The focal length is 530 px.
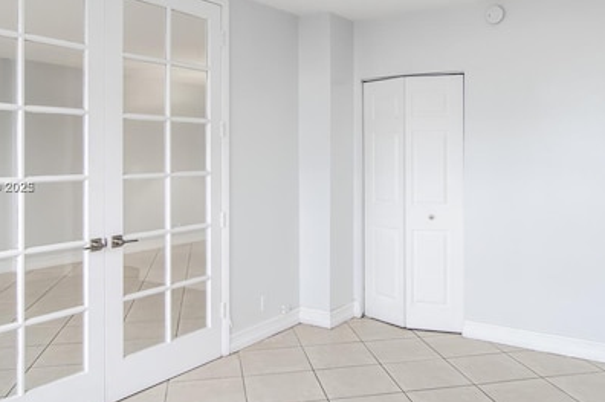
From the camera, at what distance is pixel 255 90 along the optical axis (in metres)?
4.10

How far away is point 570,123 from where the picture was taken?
12.0 feet

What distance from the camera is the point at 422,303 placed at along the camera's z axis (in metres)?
4.44

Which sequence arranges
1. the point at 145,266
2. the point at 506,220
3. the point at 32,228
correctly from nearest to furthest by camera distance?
1. the point at 32,228
2. the point at 145,266
3. the point at 506,220

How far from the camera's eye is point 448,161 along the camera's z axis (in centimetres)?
427

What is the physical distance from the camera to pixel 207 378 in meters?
3.50

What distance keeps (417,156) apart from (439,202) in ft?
1.39

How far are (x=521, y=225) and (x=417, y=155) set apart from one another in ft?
3.31

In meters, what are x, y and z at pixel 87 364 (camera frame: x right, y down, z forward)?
(-1.19, 0.91, 3.03)

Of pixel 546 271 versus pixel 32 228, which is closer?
pixel 32 228

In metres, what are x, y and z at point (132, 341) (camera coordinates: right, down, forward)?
(-1.03, 0.85, 3.27)

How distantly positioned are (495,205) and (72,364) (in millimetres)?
3067

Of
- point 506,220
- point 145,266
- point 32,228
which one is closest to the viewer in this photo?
point 32,228

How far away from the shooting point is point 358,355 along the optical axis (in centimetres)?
387

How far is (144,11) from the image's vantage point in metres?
3.28

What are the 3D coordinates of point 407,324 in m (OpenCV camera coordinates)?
(0.90, 1.06, 4.49)

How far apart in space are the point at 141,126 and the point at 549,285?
306 centimetres

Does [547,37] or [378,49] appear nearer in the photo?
[547,37]

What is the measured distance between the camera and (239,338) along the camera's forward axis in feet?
13.1

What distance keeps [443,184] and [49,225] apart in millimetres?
2893

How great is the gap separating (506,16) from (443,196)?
1471mm

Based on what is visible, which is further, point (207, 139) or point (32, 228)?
point (207, 139)

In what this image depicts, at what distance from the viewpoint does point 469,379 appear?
3.41 meters
